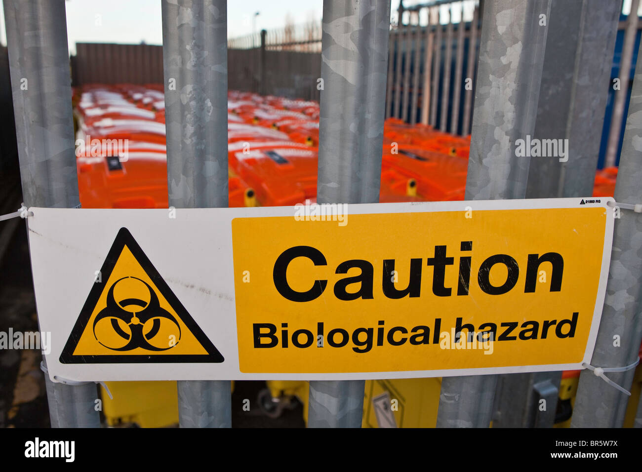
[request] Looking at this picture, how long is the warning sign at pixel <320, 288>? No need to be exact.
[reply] The actual length of the warning sign at pixel <320, 288> is close to 59 cm.
